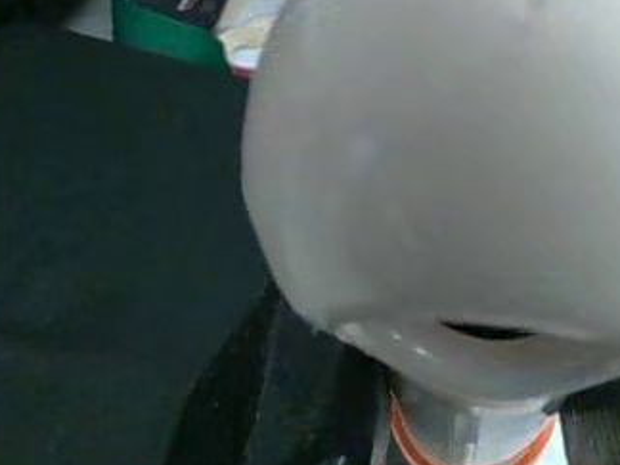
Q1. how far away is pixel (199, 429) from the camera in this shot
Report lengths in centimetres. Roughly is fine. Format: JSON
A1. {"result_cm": 7}

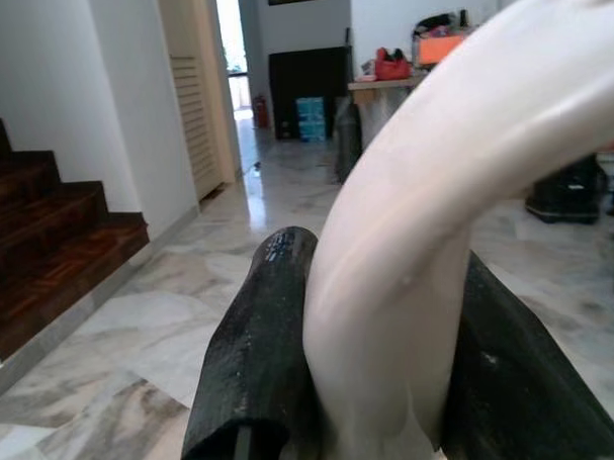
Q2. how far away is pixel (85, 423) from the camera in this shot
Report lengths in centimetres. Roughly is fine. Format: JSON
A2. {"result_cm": 104}

